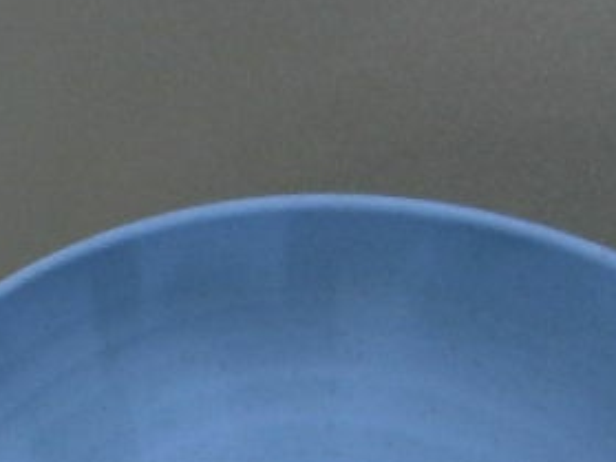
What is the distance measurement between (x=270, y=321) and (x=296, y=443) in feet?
0.08

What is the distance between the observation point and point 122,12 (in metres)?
0.21

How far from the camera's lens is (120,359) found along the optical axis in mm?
192

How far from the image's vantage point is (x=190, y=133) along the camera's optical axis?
8.14 inches

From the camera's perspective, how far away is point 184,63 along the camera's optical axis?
20.9 centimetres

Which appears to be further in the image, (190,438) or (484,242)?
(190,438)

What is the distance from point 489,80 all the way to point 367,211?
0.04 m

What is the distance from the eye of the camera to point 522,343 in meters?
0.18

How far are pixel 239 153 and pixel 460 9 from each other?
0.163 ft

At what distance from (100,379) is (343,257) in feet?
0.17

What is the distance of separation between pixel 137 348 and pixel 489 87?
8.2 cm

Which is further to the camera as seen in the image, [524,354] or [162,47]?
[162,47]

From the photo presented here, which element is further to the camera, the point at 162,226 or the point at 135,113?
the point at 135,113

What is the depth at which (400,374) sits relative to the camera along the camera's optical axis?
0.19 metres

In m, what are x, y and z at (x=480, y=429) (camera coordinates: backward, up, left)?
(-0.188, -0.036, -0.031)

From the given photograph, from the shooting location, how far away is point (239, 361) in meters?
0.19

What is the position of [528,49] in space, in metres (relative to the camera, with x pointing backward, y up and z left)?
(-0.198, 0.033, -0.040)

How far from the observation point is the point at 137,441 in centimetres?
19.5

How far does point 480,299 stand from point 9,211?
98 mm

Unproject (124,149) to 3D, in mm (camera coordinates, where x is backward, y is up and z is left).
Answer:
(-209, 17, 38)

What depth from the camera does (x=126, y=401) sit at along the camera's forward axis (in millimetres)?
194
